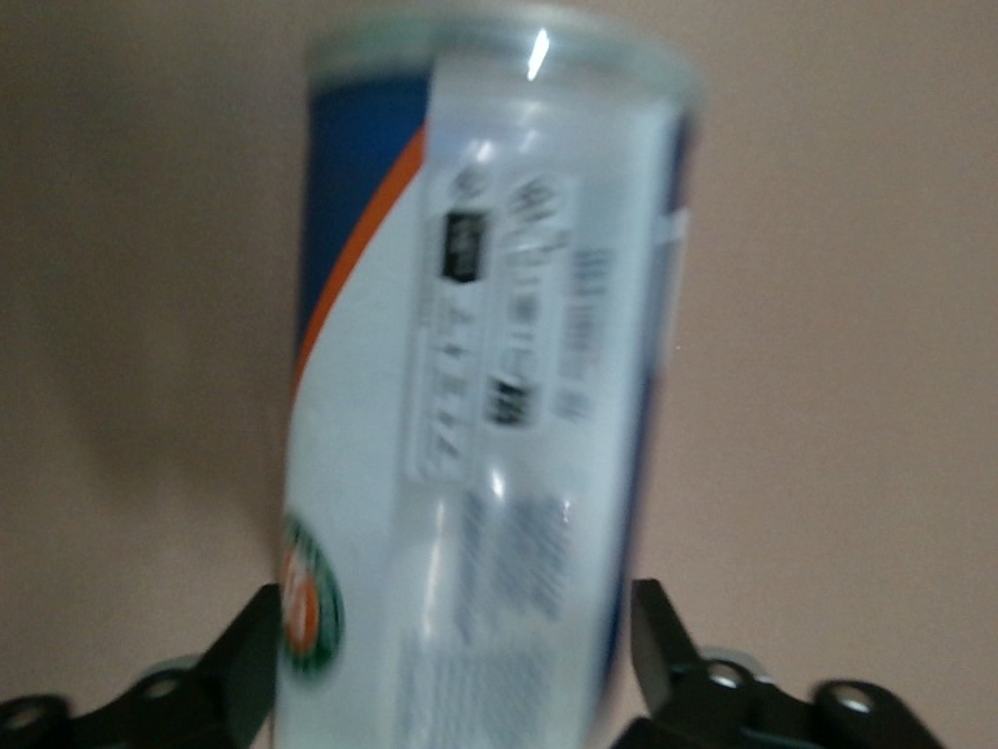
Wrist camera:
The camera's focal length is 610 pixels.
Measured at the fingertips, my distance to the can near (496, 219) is 0.105 m.
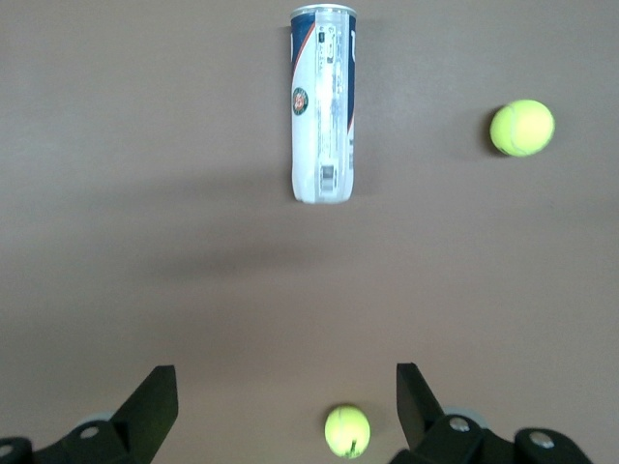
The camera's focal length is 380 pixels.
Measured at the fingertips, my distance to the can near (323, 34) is 0.351 m.
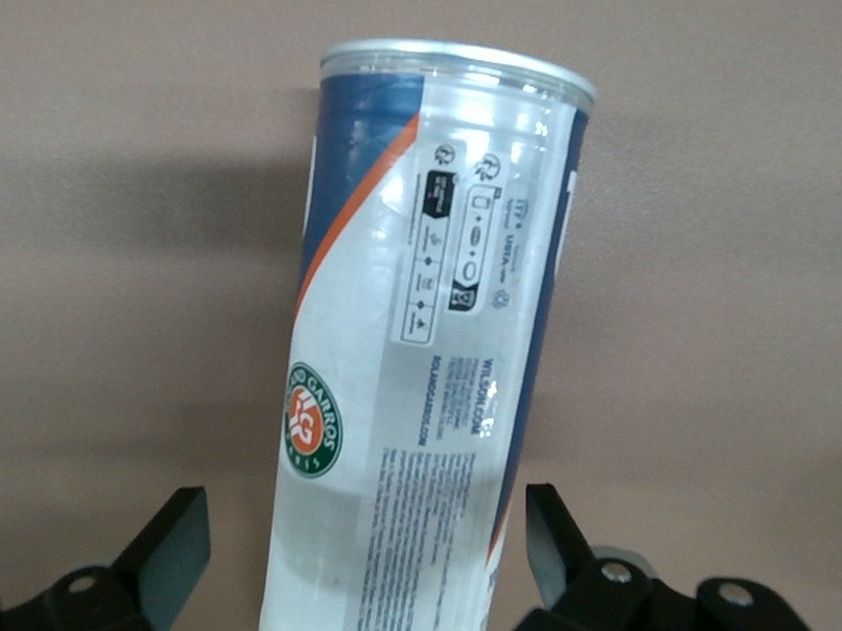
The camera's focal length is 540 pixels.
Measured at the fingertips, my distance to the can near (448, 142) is 0.106 m.
